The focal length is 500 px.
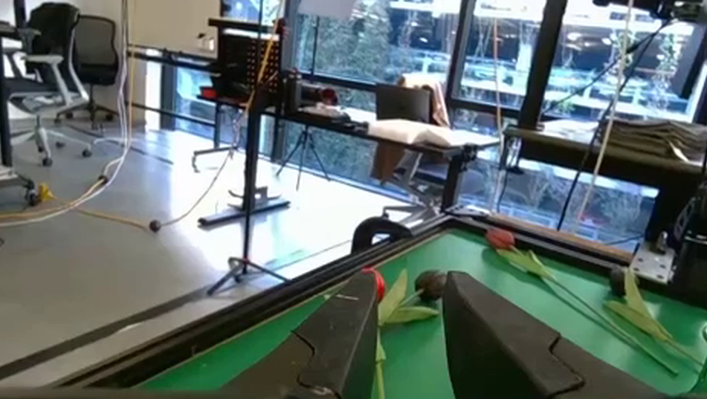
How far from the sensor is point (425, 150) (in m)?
2.331

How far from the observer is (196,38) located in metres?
4.060

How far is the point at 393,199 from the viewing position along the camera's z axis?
3.587m

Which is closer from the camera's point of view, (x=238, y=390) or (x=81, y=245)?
(x=238, y=390)

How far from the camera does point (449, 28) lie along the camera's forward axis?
3.381 meters

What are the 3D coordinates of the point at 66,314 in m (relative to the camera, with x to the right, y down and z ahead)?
(-1.134, 0.453, 1.961)

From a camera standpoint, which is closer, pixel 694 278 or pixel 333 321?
pixel 333 321

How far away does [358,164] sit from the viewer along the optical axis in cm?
358.1

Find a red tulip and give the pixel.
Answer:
(379, 285)

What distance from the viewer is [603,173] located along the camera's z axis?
1.048 m

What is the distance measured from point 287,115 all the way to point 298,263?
78.4 centimetres

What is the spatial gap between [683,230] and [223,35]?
2.397 meters

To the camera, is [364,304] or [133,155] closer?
[364,304]

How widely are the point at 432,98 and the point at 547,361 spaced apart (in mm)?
2820

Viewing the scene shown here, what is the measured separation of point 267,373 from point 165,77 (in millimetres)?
5054

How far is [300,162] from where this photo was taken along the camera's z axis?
12.222 ft

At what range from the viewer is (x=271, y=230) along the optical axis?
3.069 meters

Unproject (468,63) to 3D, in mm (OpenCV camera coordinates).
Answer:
(787, -933, 3394)
